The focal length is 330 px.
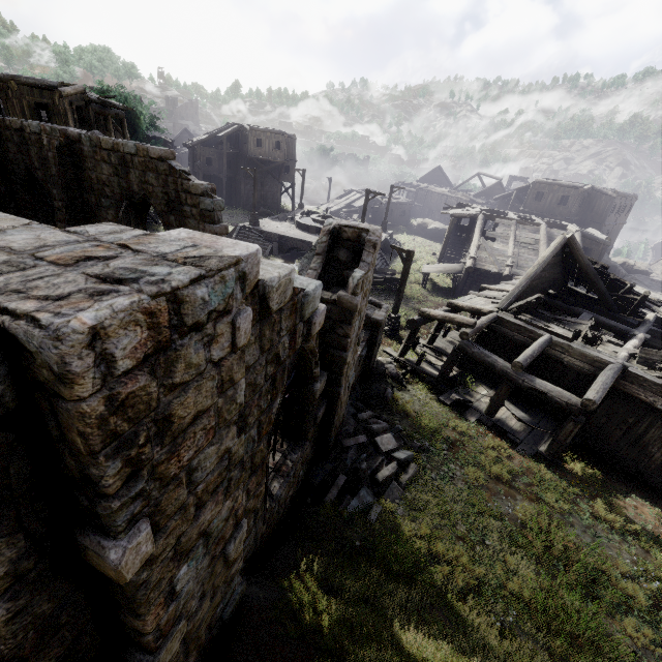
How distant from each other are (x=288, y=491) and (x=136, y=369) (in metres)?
6.23

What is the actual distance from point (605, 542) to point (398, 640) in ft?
26.5

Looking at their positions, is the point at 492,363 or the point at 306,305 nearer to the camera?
the point at 306,305

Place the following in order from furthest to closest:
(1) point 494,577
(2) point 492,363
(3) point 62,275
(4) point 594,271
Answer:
(4) point 594,271 > (2) point 492,363 > (1) point 494,577 > (3) point 62,275

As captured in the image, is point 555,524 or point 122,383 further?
point 555,524

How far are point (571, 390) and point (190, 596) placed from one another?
46.4 feet

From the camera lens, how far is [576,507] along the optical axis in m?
9.76

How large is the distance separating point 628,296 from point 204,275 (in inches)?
809

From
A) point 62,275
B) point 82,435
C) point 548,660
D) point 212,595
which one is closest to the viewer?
point 82,435

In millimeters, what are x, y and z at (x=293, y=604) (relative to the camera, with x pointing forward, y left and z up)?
(4883, 557, -4036)

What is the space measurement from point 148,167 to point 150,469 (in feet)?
47.5

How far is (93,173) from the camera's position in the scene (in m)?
14.0

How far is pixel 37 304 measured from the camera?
137 centimetres

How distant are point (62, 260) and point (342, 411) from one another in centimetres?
788

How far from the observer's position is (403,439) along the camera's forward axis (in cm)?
1080

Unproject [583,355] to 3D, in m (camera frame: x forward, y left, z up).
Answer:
(12.12, -9.26, -0.89)

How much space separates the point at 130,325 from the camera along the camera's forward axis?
1537mm

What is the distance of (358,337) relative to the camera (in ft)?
26.4

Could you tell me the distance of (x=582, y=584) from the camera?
24.3ft

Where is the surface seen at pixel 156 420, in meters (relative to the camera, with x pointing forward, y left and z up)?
(1.89, 1.00, -0.51)

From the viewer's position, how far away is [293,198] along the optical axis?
4638 centimetres

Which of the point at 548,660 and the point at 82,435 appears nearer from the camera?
the point at 82,435

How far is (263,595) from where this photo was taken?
4.98m
